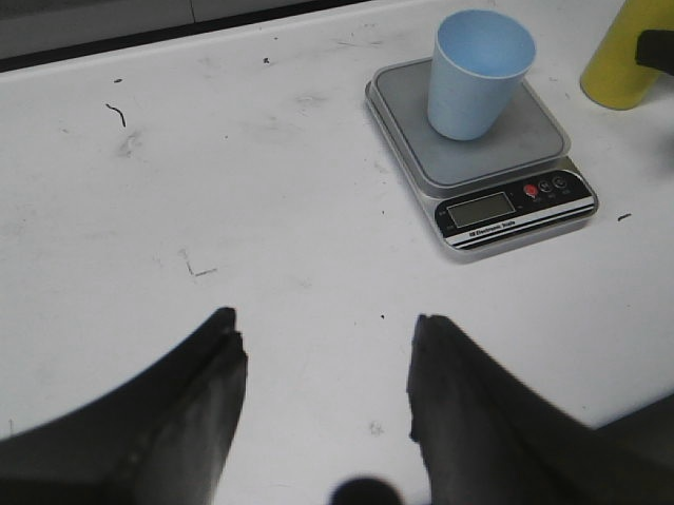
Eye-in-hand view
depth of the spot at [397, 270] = 16 inches
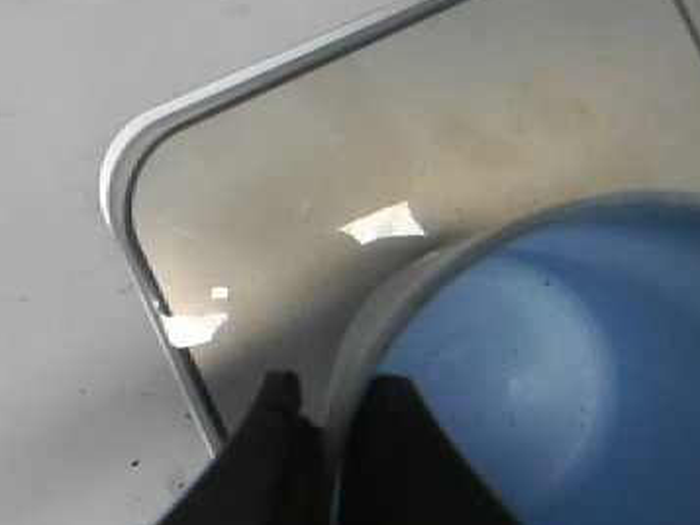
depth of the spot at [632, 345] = 7 inches
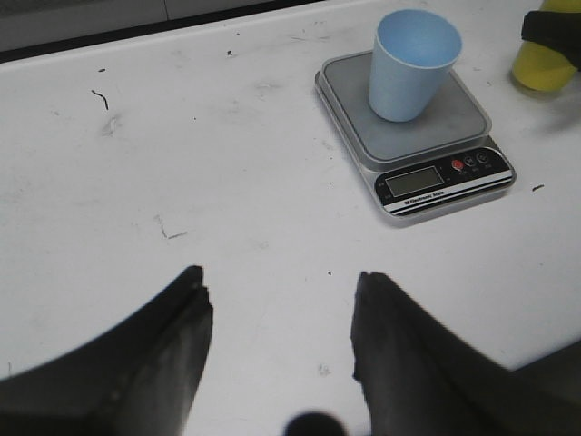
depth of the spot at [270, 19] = 23 inches
